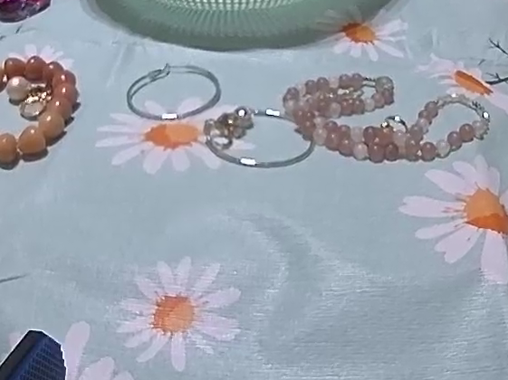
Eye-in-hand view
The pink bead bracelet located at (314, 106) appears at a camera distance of 0.25 metres.
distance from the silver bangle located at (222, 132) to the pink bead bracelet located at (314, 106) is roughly 0.05 metres
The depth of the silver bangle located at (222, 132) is 0.23 metres.
